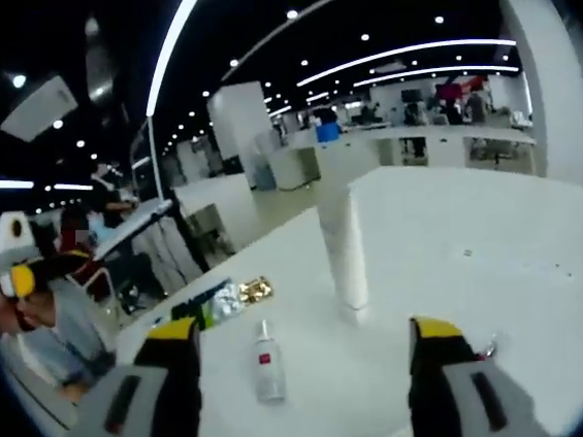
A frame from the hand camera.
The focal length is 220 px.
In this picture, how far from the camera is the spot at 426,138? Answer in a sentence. The spot at 426,138 sits about 1.71 metres away.
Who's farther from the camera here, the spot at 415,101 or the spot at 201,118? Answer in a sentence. The spot at 201,118 is further.
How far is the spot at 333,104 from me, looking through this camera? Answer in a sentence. It's 5.24 metres away.
